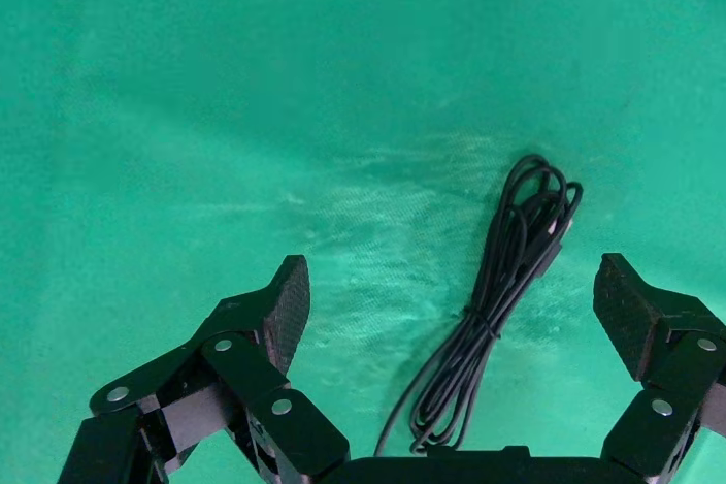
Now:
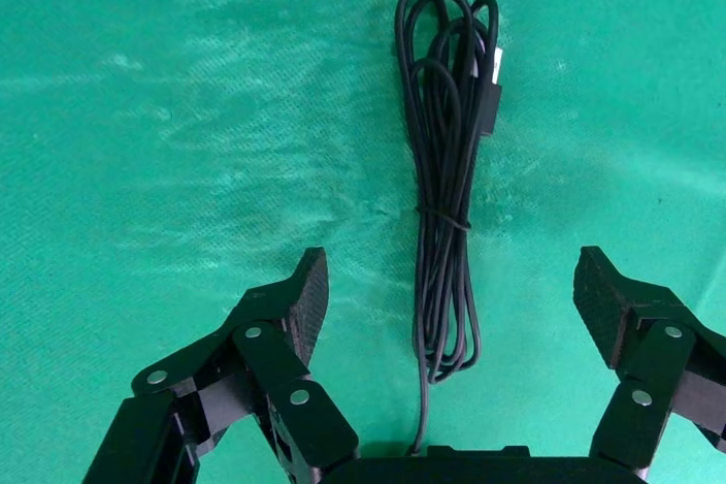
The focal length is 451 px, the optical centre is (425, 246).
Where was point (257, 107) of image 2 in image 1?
[376, 233]
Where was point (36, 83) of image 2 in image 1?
[230, 208]
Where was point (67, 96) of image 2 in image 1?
[247, 218]
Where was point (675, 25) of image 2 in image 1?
[704, 190]
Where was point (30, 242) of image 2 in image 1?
[197, 316]
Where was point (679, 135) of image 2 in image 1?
[704, 273]
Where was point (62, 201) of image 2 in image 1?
[226, 289]
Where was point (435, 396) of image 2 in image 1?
hidden
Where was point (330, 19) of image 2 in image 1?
[439, 176]
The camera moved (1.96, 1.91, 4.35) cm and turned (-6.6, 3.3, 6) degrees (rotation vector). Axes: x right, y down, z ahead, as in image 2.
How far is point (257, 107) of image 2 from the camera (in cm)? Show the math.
Match in image 1: (376, 233)
Lens distortion: small
Without the rotation = (376, 233) rotated by (6.6, -3.3, -6) degrees = (345, 187)
Disparity in x = 345 - 257 = 88 px
Pixels from centre = 345 - 425 = -80 px
Depth = (focal length * move right - pixels from centre * move ahead) / disparity = (451 * 1.96 - (-80) * 4.35) / 88 = (883.96 - (-348)) / 88 = 1231.96 / 88 = 14.0 cm
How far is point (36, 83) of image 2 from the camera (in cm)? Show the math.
Match in image 1: (230, 208)
Lens distortion: small
Without the rotation = (230, 208) rotated by (6.6, -3.3, -6) degrees = (189, 176)
Disparity in x = 189 - 36 = 153 px
Pixels from centre = 189 - 425 = -236 px
Depth = (focal length * move right - pixels from centre * move ahead) / disparity = (451 * 1.96 - (-236) * 4.35) / 153 = (883.96 - (-1026.6)) / 153 = 1910.56 / 153 = 12.5 cm
